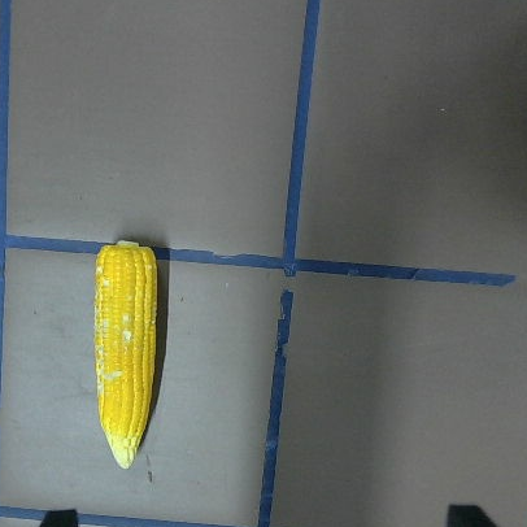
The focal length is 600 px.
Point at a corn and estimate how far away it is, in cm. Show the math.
Pixel: (127, 349)
Endpoints: (125, 242), (125, 469)
Size in the image = 469 − 242 = 227 px
True size ≈ 19.2 cm
Distance = focal length × true size / size in the image = 600 × 19.2 / 227 = 50.7 cm
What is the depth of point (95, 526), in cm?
53.0
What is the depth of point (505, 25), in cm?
45.8
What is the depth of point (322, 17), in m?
0.460
